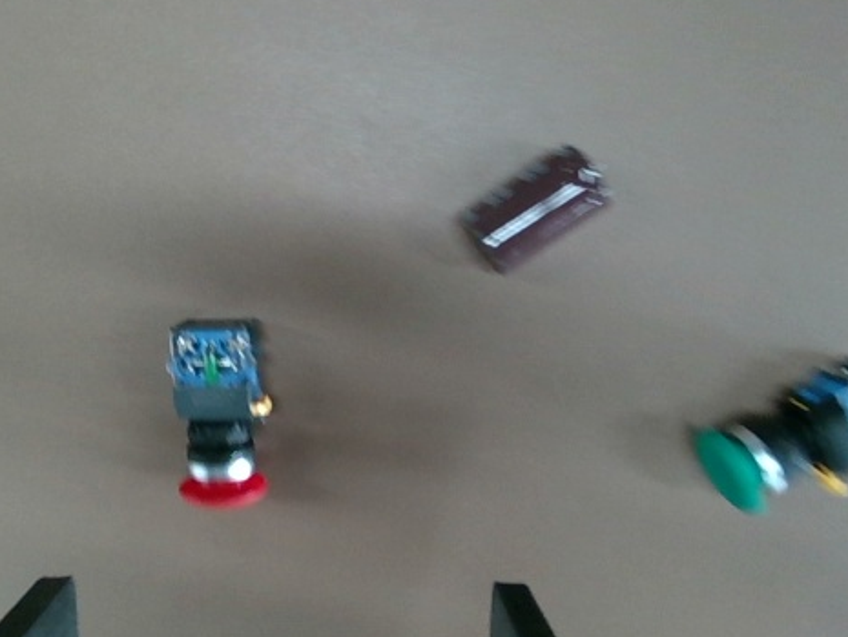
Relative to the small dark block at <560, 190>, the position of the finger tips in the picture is lower.
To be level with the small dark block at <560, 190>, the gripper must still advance 12.2 centimeters.
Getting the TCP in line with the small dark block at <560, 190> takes 9.9 centimeters right and 10.4 centimeters up.
